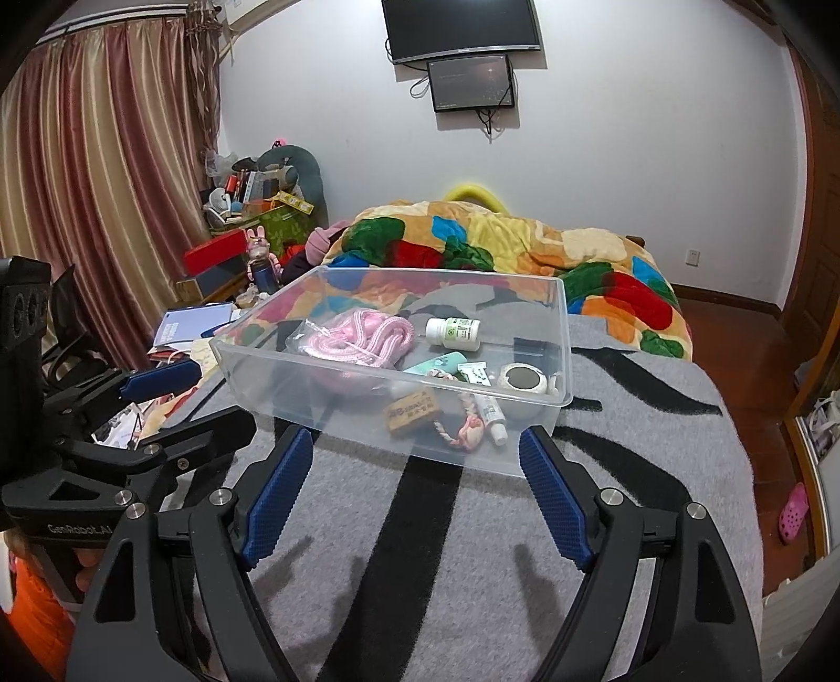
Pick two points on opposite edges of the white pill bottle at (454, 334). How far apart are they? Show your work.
Actual size ≈ 5.0 cm
Opposite edges: (425, 332), (477, 336)
Size in the image = sqrt((477 - 425)^2 + (336 - 332)^2) = 52 px
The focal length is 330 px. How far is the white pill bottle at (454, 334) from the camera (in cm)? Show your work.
Depth = focal length * actual size / size in the image = 330 * 5.0 / 52 = 31.7 cm
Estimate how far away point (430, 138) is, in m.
1.44
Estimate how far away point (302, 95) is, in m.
1.41
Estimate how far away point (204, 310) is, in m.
0.87
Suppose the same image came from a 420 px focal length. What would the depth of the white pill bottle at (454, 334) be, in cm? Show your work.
Depth = focal length * actual size / size in the image = 420 * 5.0 / 52 = 40.4 cm
